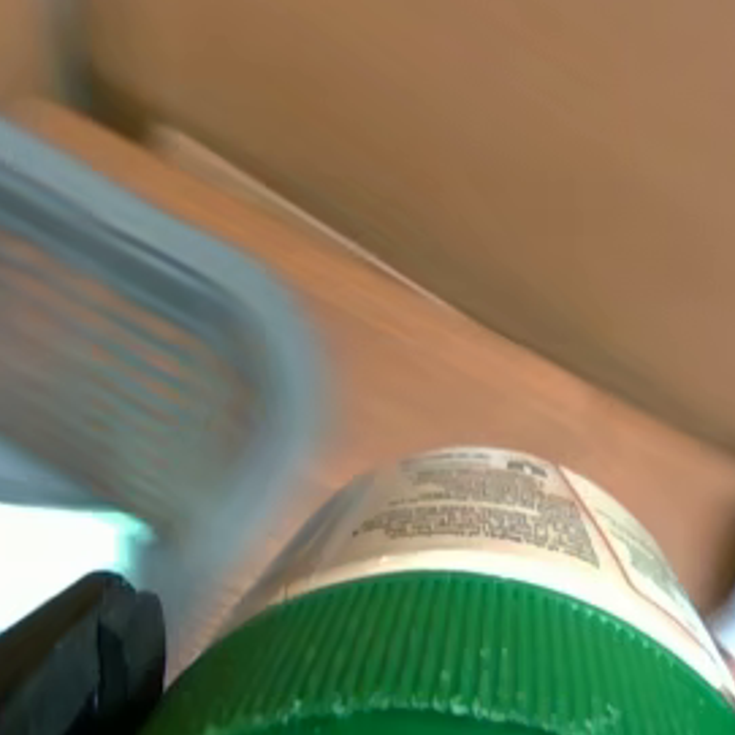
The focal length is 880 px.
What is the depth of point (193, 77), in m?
0.665
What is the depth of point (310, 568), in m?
0.090
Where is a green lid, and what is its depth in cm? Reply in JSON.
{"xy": [419, 687], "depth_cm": 6.8}
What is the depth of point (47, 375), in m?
0.428
